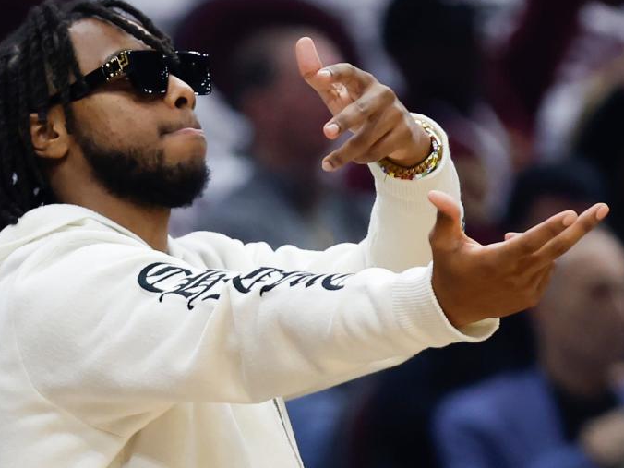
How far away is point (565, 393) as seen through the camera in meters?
9.63

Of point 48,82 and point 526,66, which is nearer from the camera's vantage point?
point 48,82

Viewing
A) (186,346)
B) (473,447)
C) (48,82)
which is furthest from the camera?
(473,447)

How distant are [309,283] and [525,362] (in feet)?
20.2

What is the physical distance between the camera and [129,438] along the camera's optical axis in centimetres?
485

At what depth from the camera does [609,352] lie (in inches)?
384

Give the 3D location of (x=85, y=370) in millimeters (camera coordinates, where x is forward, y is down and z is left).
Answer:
(4584, 209, 346)

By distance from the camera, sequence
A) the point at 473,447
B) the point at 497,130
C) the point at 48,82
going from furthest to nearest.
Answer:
the point at 497,130
the point at 473,447
the point at 48,82

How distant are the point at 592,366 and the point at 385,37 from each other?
240cm

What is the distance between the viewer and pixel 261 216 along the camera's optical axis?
10.1 meters

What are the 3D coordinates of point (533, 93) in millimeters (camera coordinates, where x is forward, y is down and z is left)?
(12145, -567, -893)

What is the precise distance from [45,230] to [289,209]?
214 inches

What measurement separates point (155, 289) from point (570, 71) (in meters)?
7.92

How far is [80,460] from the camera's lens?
4766mm

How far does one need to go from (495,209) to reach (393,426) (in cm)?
195

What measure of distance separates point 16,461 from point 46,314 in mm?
318

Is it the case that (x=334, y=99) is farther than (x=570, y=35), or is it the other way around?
(x=570, y=35)

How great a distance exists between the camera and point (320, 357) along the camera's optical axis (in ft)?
13.8

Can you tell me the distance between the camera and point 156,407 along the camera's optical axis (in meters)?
4.66

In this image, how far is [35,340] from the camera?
186 inches

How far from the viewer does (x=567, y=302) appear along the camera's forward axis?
990cm

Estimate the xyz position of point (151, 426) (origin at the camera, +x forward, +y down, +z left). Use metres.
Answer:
(4.87, 0.31, 0.26)

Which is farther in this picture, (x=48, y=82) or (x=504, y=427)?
(x=504, y=427)
